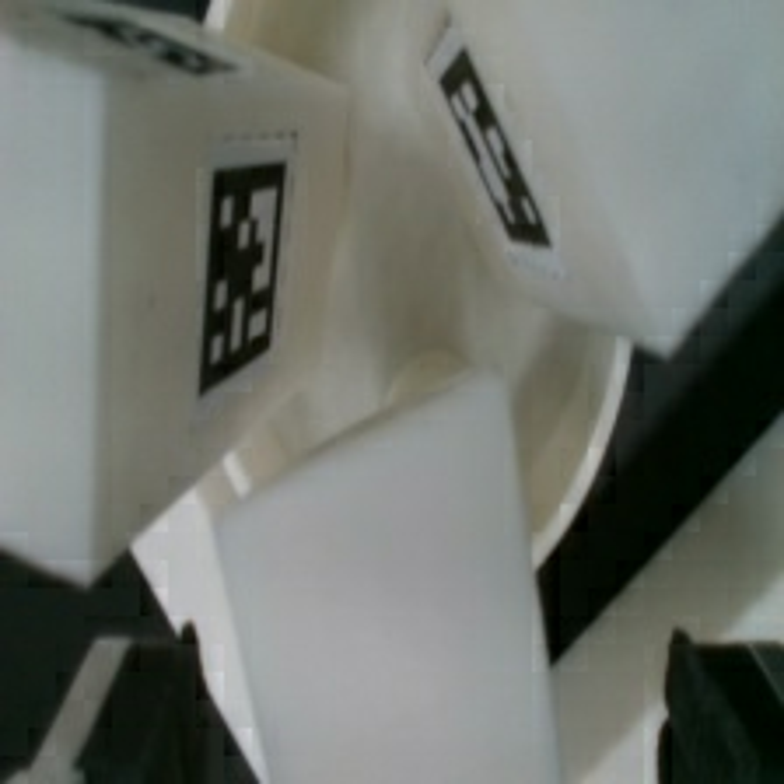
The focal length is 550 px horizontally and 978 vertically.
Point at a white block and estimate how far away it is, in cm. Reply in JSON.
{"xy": [386, 603], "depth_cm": 6.3}
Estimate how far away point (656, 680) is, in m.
0.133
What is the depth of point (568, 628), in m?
0.165
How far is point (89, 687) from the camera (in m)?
0.072
